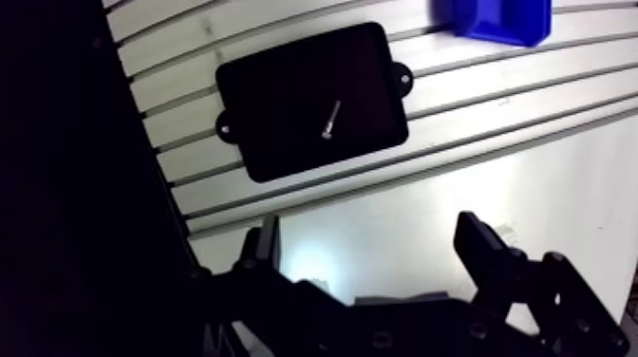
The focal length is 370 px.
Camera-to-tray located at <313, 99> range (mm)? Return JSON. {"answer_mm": 412}
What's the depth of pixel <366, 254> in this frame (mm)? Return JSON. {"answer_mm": 487}
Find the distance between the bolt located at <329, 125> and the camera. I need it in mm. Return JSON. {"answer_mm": 420}
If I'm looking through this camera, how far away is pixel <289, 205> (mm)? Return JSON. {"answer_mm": 474}
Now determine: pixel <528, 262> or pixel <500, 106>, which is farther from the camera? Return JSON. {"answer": "pixel <500, 106>"}
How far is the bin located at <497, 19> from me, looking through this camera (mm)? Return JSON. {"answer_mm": 381}
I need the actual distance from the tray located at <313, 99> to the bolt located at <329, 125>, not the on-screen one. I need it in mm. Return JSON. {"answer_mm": 36}
